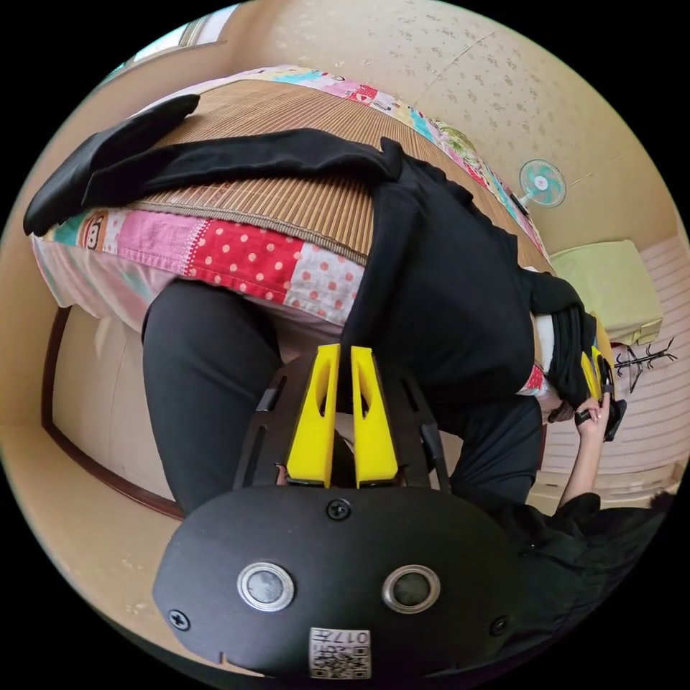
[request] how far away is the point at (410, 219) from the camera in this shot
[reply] 22.5 centimetres
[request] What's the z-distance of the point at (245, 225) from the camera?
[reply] 16.9 centimetres
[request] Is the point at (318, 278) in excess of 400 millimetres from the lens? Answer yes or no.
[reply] No
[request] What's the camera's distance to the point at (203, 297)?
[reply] 16.9 centimetres
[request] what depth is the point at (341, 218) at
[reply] 21.2 centimetres
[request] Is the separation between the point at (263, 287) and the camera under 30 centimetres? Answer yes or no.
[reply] Yes
